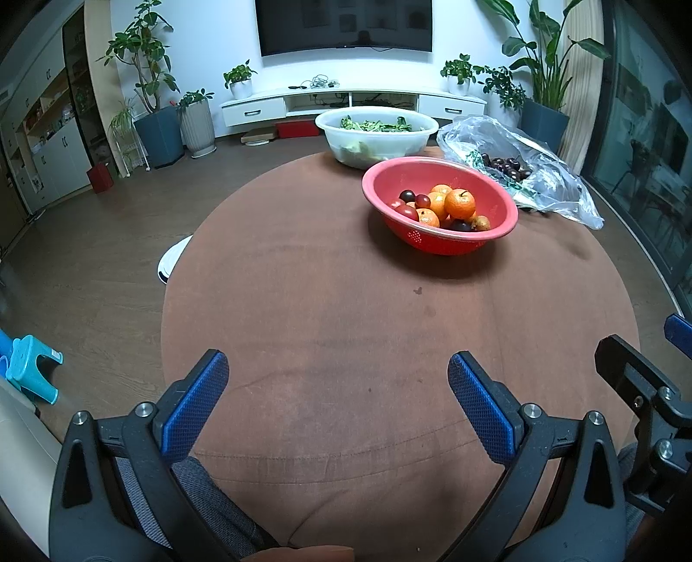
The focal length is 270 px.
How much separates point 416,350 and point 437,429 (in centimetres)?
7.1

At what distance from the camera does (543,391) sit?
171 mm

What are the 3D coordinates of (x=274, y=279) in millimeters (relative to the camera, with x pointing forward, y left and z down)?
(282, 68, 2)

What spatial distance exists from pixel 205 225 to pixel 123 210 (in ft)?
6.157

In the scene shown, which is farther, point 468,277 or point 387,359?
point 468,277

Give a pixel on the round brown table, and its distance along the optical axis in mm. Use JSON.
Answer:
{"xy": [346, 324], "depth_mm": 239}

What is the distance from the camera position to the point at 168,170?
6.122 feet

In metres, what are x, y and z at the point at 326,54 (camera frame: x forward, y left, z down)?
(1.563, 0.088, -1.771)

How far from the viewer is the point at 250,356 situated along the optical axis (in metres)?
0.219

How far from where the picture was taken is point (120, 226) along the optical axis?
1.346 meters

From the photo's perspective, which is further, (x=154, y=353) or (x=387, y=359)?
(x=154, y=353)

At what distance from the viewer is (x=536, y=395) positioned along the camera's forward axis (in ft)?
0.556

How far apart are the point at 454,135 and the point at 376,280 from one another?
12.79 inches

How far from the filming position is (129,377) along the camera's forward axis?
676 mm

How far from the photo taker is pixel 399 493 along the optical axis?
0.136 meters

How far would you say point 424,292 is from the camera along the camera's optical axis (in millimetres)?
259

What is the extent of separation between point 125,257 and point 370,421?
1524mm

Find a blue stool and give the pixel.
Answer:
(33,367)

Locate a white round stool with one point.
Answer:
(173, 262)

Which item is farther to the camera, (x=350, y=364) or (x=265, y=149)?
(x=265, y=149)

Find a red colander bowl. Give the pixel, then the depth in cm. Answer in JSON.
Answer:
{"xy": [498, 202], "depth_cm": 29.3}
